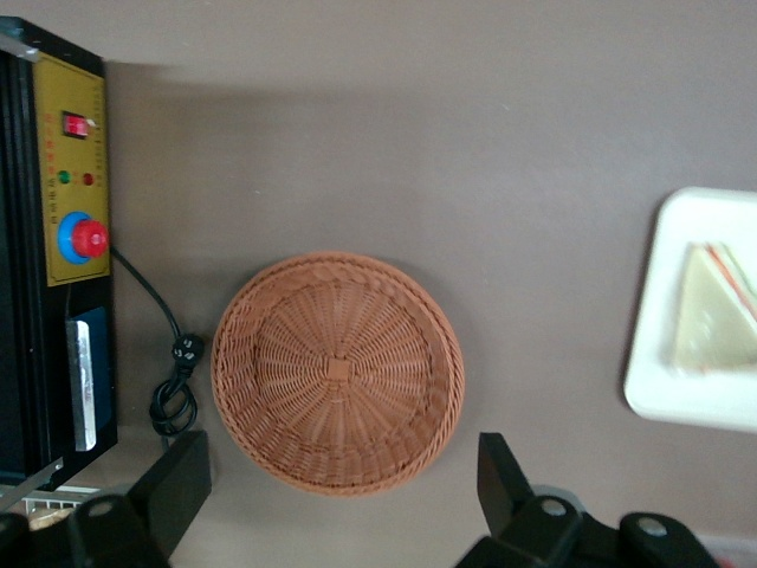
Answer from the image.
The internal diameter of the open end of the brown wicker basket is 27.2 centimetres.
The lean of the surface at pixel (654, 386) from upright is 89°.
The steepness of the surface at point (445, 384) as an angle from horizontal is 63°.
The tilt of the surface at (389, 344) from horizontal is 1°.
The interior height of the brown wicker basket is 4.4 centimetres.
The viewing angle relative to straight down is 11°.
